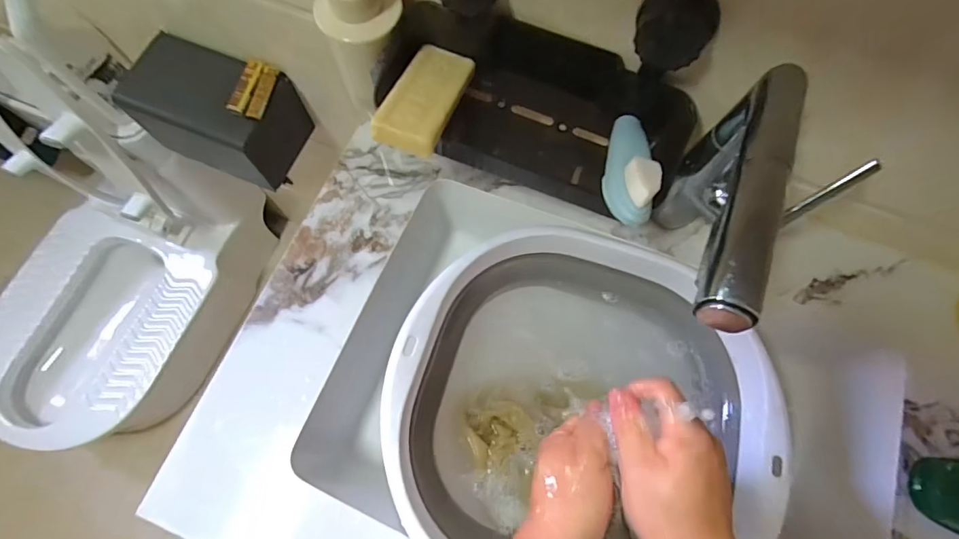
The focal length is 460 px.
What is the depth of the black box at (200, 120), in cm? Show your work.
Opposite edges: (125, 71), (305, 143)
Real span ≈ 28.1 cm
Span in pixels = √((305 - 125)² + (143 - 71)²) = 194 px
Depth = focal length · real span / span in pixels = 460 · 28.1 / 194 = 66.6 cm
